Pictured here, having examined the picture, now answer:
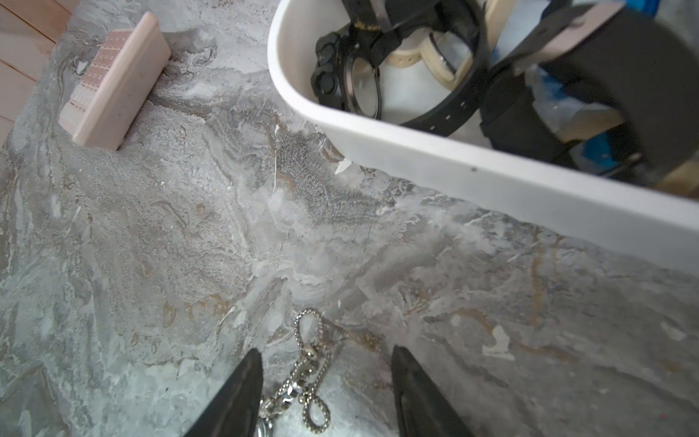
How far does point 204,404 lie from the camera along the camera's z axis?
0.152 meters

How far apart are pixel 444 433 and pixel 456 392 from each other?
75 mm

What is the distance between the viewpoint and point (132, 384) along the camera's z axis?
16.9 cm

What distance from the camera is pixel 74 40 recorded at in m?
0.335

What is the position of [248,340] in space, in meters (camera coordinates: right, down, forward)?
(-0.064, 0.071, 0.155)

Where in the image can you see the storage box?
(493, 180)

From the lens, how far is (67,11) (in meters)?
0.357

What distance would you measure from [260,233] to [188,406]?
0.367ft

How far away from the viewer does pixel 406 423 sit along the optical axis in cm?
8.5

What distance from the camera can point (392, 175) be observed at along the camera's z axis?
15.4 centimetres

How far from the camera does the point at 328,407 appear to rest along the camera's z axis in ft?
0.441

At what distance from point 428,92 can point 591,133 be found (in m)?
0.081

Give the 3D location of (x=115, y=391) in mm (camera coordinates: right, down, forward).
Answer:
(-170, 117, 171)

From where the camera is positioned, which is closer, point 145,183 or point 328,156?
point 328,156

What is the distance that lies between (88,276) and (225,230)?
0.150 m

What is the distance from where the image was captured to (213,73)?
0.749 feet

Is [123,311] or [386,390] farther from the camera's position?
[123,311]

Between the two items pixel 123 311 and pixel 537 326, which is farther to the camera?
pixel 123 311
